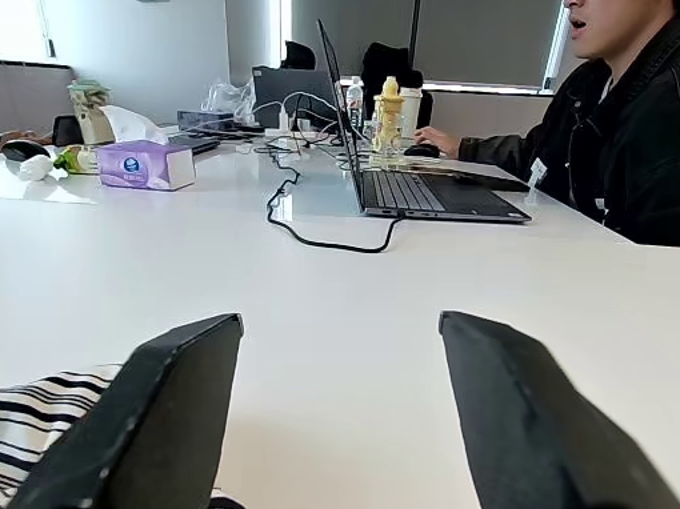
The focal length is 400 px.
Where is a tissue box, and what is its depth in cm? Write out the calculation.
Position in the image: (130, 164)
Edges: (146, 141), (146, 188)
Size in pixels = 188 − 141 = 47 px
Physical size ≈ 7.5 cm
Depth = focal length × physical size / size in pixels = 400 × 7.5 / 47 = 63.8 cm
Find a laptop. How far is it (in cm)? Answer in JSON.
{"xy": [388, 193], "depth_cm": 72.1}
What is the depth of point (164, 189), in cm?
69.1
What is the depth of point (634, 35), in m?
0.681
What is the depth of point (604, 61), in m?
0.781
